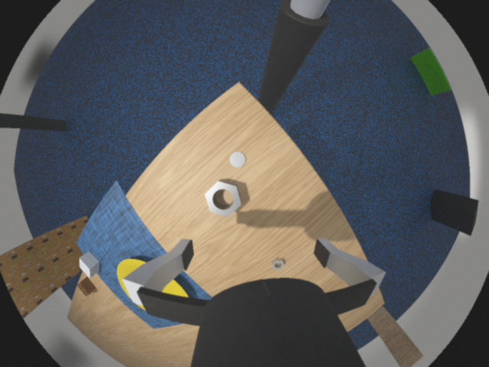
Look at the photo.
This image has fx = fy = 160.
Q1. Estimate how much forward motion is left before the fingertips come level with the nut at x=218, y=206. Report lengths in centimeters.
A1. 6.9 cm

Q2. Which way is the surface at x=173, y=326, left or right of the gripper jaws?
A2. left

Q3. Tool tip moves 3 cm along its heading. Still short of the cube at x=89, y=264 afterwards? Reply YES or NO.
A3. YES

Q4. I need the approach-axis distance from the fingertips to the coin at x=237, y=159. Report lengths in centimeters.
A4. 8.2 cm

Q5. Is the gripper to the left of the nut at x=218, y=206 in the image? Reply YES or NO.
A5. NO

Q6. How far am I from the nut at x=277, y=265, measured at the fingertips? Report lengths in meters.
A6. 0.120 m

